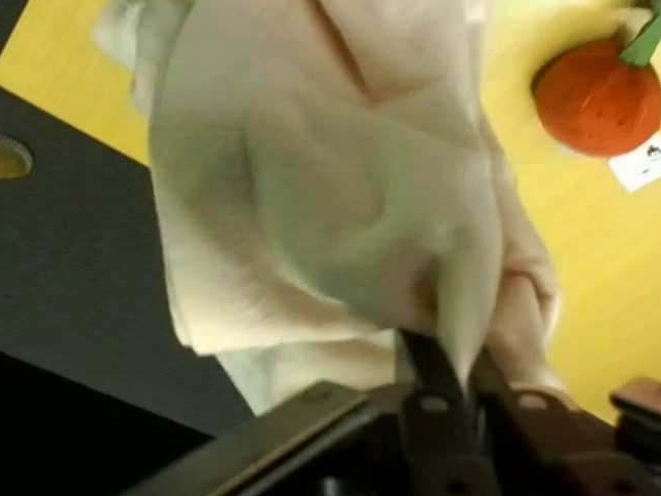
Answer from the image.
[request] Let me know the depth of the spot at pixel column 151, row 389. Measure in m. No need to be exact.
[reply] 2.2
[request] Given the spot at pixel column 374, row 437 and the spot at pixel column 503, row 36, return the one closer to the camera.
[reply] spot at pixel column 374, row 437
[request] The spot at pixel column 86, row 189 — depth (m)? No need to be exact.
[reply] 1.7
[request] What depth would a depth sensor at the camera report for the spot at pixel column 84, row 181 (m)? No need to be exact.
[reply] 1.7
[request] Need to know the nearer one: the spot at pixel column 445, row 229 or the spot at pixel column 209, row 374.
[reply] spot at pixel column 445, row 229
